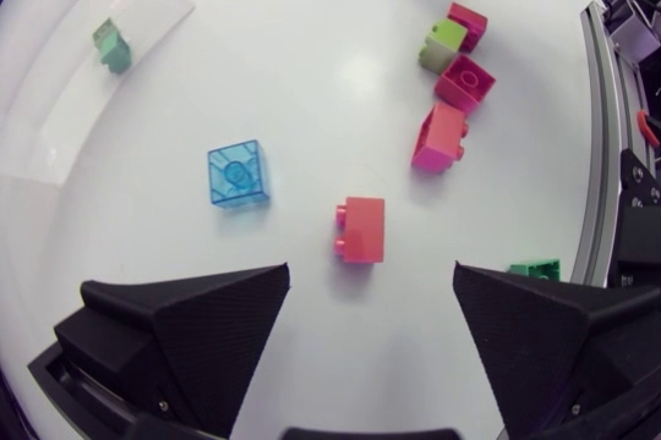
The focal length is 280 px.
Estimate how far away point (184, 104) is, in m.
0.17
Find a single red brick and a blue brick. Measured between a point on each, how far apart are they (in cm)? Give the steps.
Single red brick: pixel (361, 230), depth ≈ 13.4 cm
Blue brick: pixel (239, 175), depth ≈ 14.2 cm
Gap in the image plane ≈ 7.4 cm
Depth gap = 14.2 − 13.4 = 0.8 cm
Distance = √(gap in the image plane² + depth gap²) = √(7.4² + 0.8²) = 7.4 cm
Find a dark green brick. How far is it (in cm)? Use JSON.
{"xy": [536, 269], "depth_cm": 16.0}
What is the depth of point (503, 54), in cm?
20.7
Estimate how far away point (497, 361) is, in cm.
6.8
